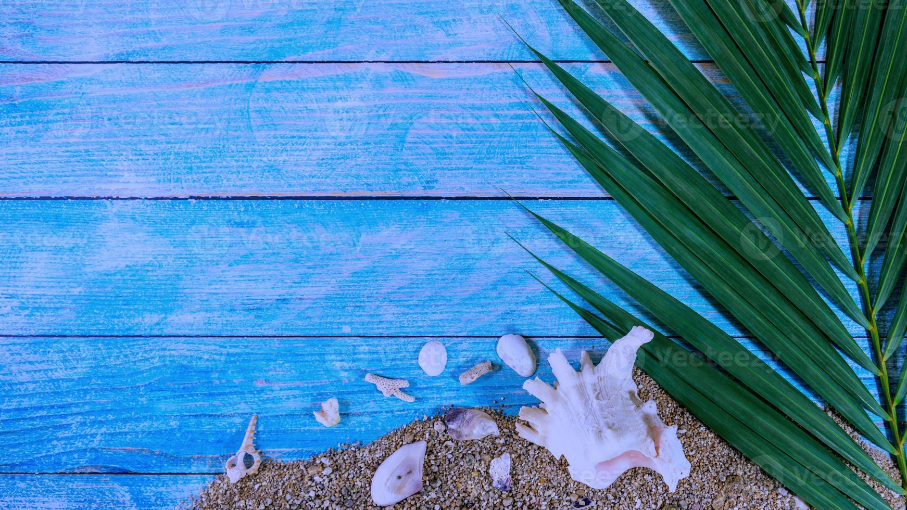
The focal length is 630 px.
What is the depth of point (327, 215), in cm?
46.6
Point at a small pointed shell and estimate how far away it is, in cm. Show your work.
Pixel: (244, 456)
Endpoints: (234, 483), (257, 417)
Apparent size = sqrt((257 - 234)^2 + (483 - 417)^2) = 70 px
True size ≈ 5.1 cm
Depth = focal length * true size / apparent size = 630 * 5.1 / 70 = 45.9 cm
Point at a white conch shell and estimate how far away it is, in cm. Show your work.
Pixel: (603, 419)
Endpoints: (534, 379), (687, 474)
Apparent size = sqrt((687 - 534)^2 + (474 - 379)^2) = 180 px
True size ≈ 11.8 cm
Depth = focal length * true size / apparent size = 630 * 11.8 / 180 = 41.3 cm
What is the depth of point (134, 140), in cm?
46.5
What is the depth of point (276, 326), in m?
0.469
